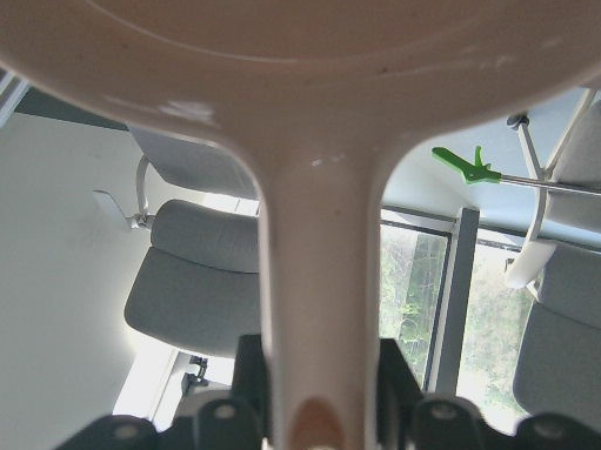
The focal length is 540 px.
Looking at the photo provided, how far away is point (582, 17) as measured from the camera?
6.08 inches

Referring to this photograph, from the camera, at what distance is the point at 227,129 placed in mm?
150

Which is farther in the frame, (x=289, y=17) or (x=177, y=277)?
(x=177, y=277)

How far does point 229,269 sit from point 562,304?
0.856 m

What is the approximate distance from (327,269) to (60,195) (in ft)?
6.129

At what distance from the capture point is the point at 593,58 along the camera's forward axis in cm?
14.8

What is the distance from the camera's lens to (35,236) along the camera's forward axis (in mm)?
1754

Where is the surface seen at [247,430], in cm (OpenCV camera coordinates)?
(-1.0, 3.9, 10.2)

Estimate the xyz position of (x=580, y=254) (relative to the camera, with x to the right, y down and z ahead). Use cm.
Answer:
(64.8, 6.9, 128.9)

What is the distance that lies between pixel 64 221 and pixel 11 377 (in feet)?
1.695

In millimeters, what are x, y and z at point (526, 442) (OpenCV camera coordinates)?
(43, 42, 105)

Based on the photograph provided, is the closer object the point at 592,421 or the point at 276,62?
the point at 276,62

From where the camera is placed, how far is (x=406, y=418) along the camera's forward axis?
12.1 centimetres

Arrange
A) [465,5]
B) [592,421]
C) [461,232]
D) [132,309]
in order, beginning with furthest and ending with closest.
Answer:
[461,232], [132,309], [592,421], [465,5]

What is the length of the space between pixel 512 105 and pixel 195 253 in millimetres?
1462

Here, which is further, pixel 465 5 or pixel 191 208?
pixel 191 208

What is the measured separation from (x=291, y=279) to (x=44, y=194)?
1.886 meters

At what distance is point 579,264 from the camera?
1281 millimetres

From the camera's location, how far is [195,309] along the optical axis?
60.54 inches

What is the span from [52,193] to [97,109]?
185.0cm

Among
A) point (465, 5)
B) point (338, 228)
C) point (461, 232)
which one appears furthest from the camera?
point (461, 232)

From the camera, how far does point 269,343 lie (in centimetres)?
14.2

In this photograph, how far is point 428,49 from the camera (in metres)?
0.174
